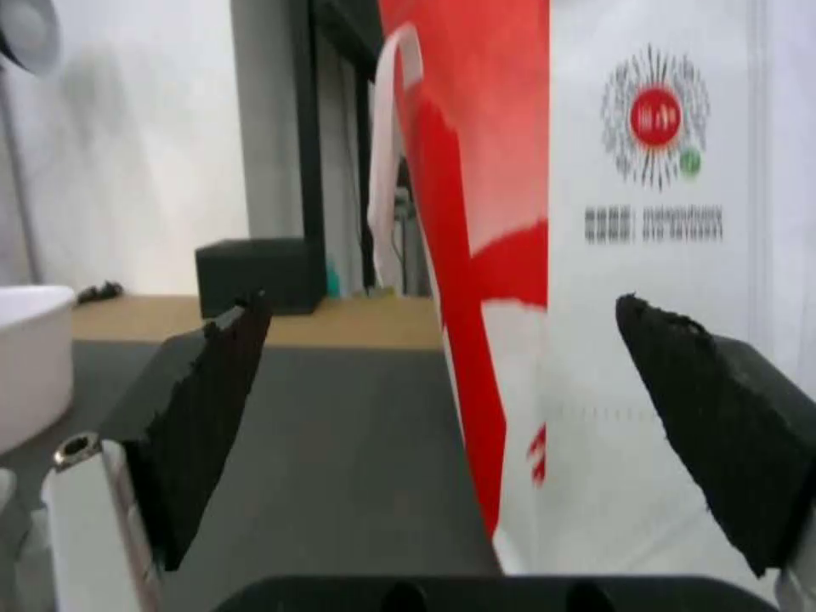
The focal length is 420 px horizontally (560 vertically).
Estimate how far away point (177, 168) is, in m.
0.870
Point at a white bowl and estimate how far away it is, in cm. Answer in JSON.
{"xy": [32, 393], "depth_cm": 38.6}
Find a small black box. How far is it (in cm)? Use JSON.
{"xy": [281, 266], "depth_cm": 72.1}
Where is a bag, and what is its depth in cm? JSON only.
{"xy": [582, 137], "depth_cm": 17.9}
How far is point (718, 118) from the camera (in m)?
0.172
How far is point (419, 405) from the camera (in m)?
0.428
